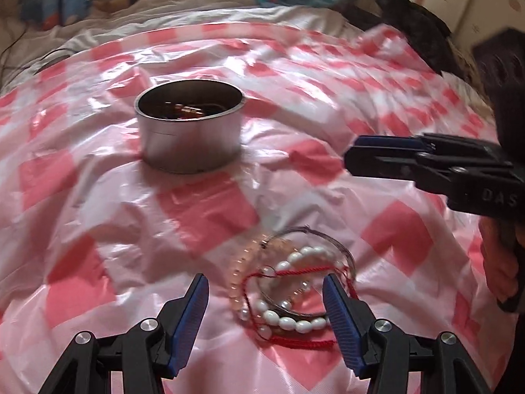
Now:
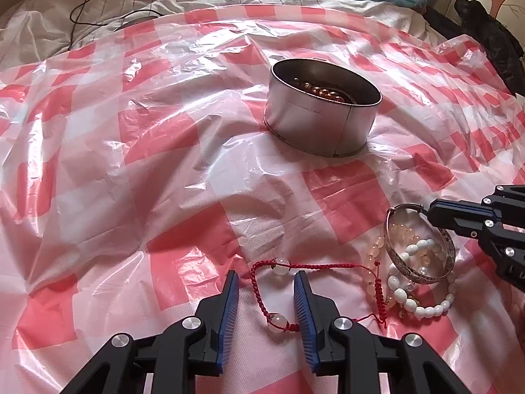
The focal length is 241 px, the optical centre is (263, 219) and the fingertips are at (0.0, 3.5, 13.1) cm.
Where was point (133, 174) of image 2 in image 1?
[29, 218]
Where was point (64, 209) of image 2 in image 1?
out of view
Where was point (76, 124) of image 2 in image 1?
out of view
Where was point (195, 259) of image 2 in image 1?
[76, 285]
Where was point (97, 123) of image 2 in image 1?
[6, 175]
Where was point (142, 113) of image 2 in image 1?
[38, 162]
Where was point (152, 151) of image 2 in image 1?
[42, 197]
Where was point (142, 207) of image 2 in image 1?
[39, 246]
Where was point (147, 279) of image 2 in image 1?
[44, 306]
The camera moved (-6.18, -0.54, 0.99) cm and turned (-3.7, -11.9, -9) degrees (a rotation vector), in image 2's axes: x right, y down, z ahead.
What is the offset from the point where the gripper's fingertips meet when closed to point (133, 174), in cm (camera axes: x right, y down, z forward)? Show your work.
Match in image 1: (29, 218)
Lens distortion: too large to triangulate
Estimated depth ≈ 13.7 cm
Right of the camera ≈ -8.4 cm
Down from the camera ≈ -2.9 cm
From the fingertips = (right, down, depth) - fingertips = (-8.4, -2.9, 13.7) - (0.0, 3.5, 13.1) = (-8.4, -6.4, 0.6) cm
If I closed now, would that point be between the fingertips? no
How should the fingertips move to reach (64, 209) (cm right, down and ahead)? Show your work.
Match in image 1: out of view, so can't triangulate
Estimated depth ≈ 11.8 cm
Right of the camera ≈ -13.2 cm
Down from the camera ≈ -0.6 cm
From the fingertips = (right, down, depth) - fingertips = (-13.2, -0.6, 11.8) - (0.0, 3.5, 13.1) = (-13.2, -4.1, -1.3) cm
If I closed now, would that point be between the fingertips? no
